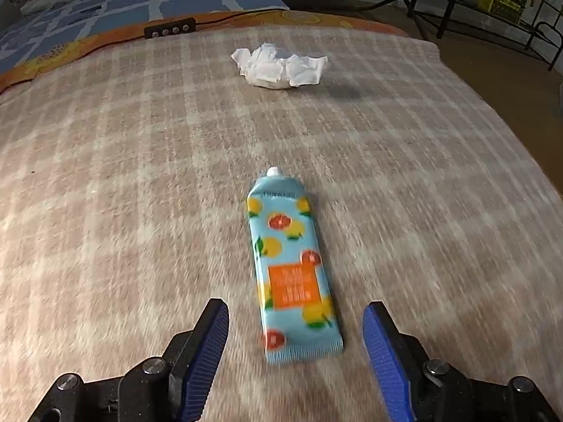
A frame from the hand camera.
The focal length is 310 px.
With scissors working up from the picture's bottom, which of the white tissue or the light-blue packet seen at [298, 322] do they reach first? The light-blue packet
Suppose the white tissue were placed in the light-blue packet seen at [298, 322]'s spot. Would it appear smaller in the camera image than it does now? No
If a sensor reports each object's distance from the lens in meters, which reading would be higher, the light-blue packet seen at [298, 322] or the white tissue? The white tissue
